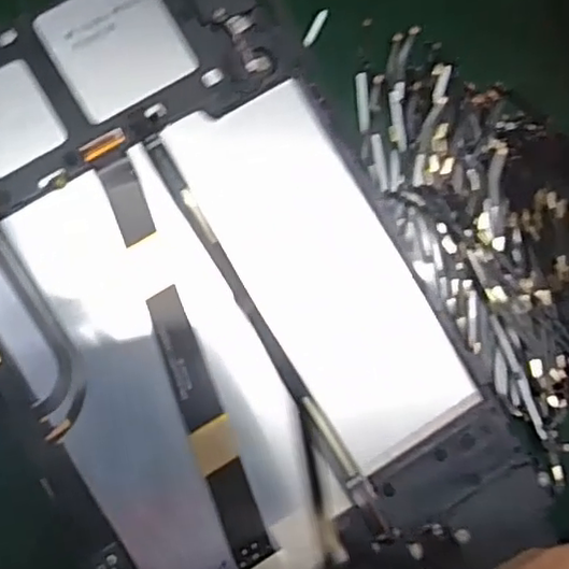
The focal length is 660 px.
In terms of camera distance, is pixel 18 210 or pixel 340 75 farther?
pixel 340 75

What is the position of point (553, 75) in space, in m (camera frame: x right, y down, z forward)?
(0.144, -0.115, 0.410)

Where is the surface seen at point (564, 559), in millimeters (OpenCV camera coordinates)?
(66, 67, 173)

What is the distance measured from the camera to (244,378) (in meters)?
0.224

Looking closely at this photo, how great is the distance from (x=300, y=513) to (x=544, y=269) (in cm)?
22.1

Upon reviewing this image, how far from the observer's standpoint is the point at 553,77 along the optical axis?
1.346 ft

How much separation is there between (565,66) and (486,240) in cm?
11.5

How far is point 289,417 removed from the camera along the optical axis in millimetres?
226

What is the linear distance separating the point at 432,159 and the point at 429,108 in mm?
28

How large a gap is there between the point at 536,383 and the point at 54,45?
0.290 meters

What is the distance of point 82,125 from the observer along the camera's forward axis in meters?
0.215

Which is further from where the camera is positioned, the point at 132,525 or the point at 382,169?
the point at 382,169

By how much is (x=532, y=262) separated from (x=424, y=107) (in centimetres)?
10.0

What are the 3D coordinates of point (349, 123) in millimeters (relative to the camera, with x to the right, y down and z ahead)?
(31, -84, 365)

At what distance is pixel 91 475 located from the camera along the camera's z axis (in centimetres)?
20.6

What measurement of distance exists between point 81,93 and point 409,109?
203 millimetres

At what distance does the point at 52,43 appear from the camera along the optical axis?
0.703 ft

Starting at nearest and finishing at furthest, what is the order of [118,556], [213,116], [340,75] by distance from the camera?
1. [118,556]
2. [213,116]
3. [340,75]

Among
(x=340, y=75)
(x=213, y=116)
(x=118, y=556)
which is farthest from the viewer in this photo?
(x=340, y=75)

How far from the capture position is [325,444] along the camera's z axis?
22.8cm

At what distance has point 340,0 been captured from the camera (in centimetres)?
37.0

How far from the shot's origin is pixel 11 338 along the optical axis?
0.204m

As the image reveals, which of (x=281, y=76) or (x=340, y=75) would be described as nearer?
(x=281, y=76)
